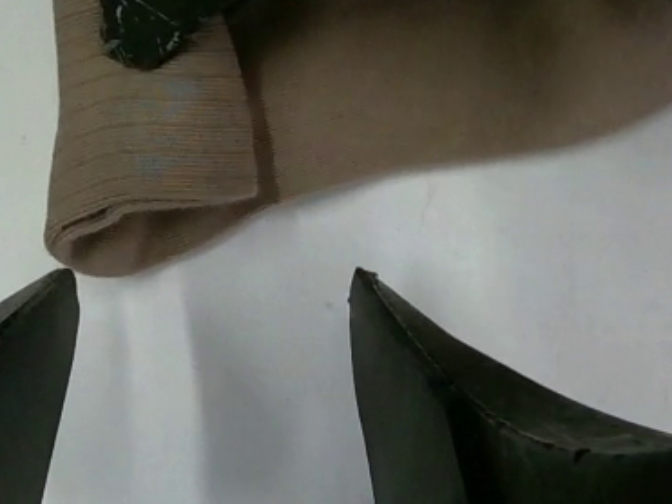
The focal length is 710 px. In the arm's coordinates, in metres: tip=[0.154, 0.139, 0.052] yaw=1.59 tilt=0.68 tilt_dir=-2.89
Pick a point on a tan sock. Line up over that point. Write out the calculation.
Tan sock: at (448, 31)
Where the gripper would land: (250, 231)
Offset right in the image ≈ 0.049 m
Offset up in the image ≈ 0.053 m
Image right, in the arm's axes = (cos(yaw), sin(yaw)) = (cos(1.59), sin(1.59)) = (-0.019, 1.000)
Image up, in the arm's axes = (-sin(yaw), cos(yaw)) = (-1.000, -0.019)
Move = offset right × image right + offset up × image up = 0.049 × (-0.019, 1.000) + 0.053 × (-1.000, -0.019) = (-0.054, 0.048) m
Goal = tip + move = (0.154, 0.139) + (-0.054, 0.048) = (0.100, 0.187) m
Length of the move = √((-0.054)² + 0.048²) = 0.072 m
Already lined up (within 0.02 m)? 0.072 ≥ 0.02, so no
